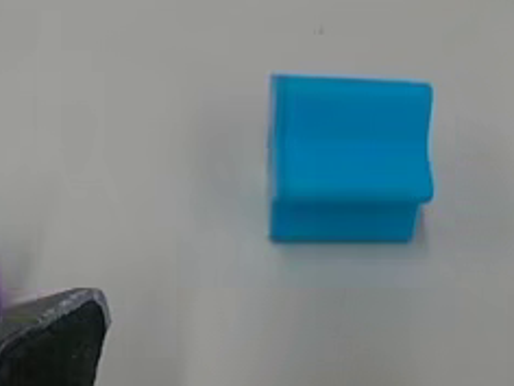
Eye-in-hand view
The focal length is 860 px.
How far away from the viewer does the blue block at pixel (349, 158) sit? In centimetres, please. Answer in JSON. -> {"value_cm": 15.5}
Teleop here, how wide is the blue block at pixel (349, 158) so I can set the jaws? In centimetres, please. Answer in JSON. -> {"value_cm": 2.9}
